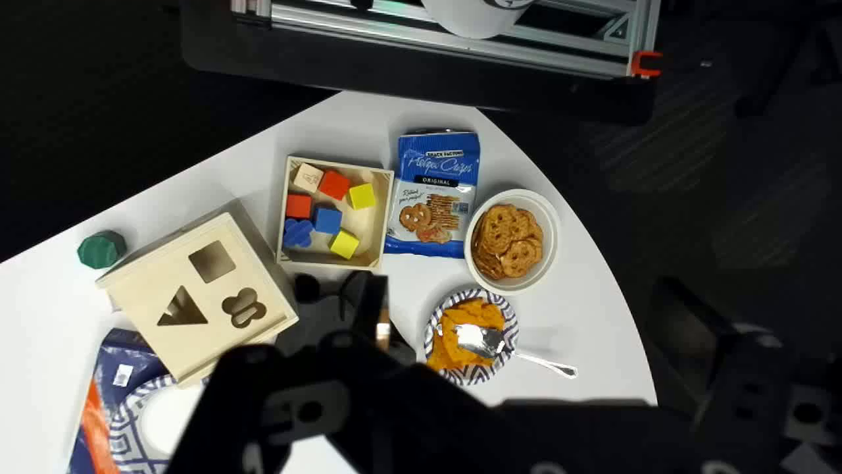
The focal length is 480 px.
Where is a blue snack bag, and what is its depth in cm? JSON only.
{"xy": [434, 187], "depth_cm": 67.4}
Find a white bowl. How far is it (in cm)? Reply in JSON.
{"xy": [552, 237], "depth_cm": 71.6}
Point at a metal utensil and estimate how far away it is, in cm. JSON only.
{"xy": [483, 340], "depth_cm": 74.2}
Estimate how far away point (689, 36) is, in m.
1.606
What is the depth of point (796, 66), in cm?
174.4
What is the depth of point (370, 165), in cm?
65.7
